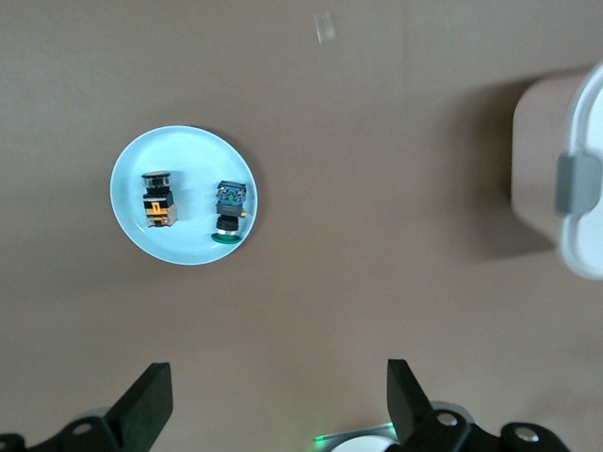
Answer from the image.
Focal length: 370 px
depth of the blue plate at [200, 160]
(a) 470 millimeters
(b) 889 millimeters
a
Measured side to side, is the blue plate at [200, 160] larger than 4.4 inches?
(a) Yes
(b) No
a
